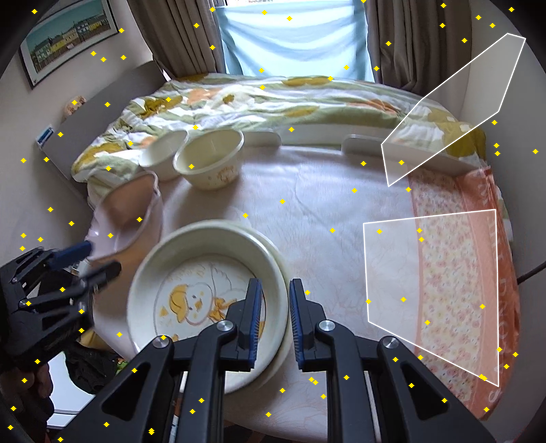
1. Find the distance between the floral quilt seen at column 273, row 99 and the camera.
Approximately 84.8 cm
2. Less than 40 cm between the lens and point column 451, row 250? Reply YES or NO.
YES
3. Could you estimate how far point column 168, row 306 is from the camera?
Approximately 19.9 cm
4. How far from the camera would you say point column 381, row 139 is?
Approximately 27.8 cm
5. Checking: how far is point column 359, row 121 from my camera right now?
Approximately 56.4 cm
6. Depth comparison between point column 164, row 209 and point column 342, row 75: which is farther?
Point column 342, row 75
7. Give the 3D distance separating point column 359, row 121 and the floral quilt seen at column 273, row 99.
Approximately 48.1 cm
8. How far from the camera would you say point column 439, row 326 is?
Approximately 15.9 cm
